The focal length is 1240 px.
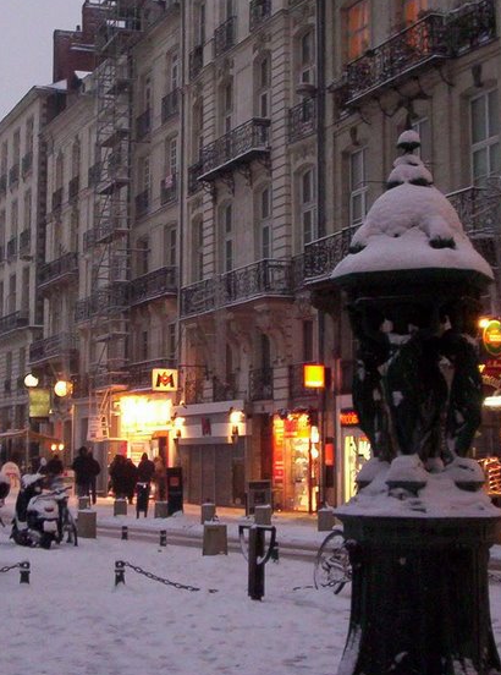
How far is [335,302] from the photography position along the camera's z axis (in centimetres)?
3016

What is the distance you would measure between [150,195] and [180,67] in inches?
195

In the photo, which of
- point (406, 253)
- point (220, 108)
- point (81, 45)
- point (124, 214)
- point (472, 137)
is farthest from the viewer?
point (81, 45)

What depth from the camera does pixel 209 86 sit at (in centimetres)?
3944

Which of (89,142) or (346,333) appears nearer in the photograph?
(346,333)

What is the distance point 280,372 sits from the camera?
33.9 metres

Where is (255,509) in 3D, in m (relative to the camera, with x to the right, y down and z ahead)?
(0.10, 3.20, 23.57)

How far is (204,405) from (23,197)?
99.5 feet

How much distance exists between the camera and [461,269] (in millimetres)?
6322

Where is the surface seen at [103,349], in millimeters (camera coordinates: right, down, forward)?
(-5726, 448, 48173)

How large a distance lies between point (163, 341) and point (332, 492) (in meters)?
14.5

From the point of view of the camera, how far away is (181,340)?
40413 millimetres

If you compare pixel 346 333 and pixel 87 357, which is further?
pixel 87 357

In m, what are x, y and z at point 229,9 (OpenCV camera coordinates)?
(-0.67, -10.42, 38.76)

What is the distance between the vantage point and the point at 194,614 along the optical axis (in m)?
12.2

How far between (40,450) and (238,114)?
24945 mm

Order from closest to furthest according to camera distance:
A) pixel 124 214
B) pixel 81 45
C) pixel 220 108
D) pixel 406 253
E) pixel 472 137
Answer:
pixel 406 253 < pixel 472 137 < pixel 220 108 < pixel 124 214 < pixel 81 45

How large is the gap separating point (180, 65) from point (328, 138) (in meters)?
13.3

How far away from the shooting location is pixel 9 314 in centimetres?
6595

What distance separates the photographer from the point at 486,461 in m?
23.1

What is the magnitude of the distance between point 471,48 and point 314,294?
753 cm

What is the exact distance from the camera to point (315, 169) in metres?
32.4

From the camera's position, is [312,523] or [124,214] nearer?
[312,523]
